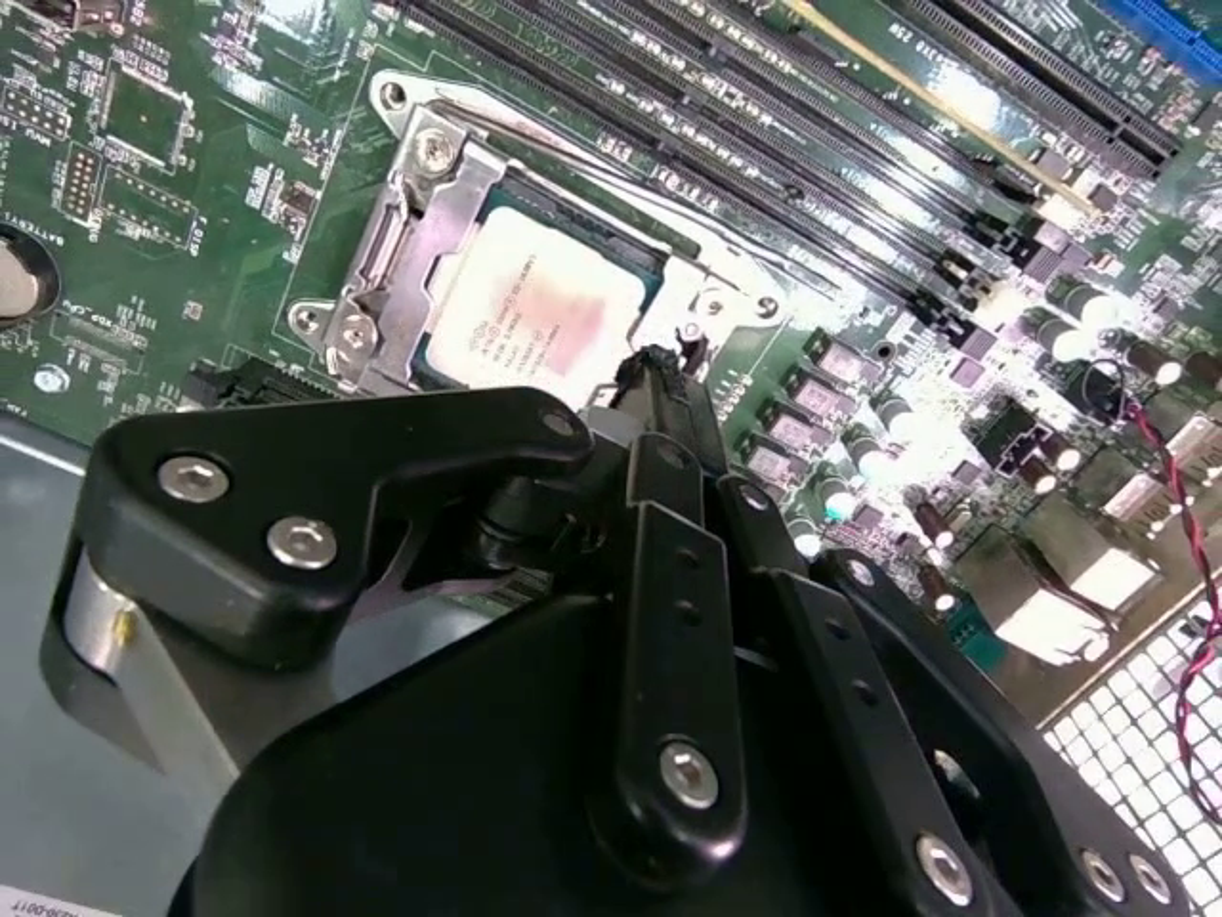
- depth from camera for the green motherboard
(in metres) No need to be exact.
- 0.17m.
